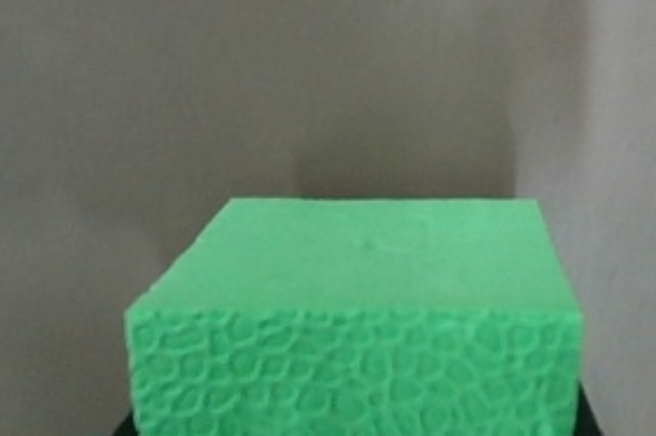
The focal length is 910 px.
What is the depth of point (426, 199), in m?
0.17
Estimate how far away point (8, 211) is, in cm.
18.3
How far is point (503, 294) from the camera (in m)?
0.12
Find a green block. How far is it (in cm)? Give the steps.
Location: (356, 367)
Edges: (136, 416), (573, 416)
Size in pixels = 573 - 136 = 437 px
Physical size ~ 5.8 cm
Distance from the camera = focal length * physical size / size in pixels = 910 * 5.8 / 437 = 12.1 cm
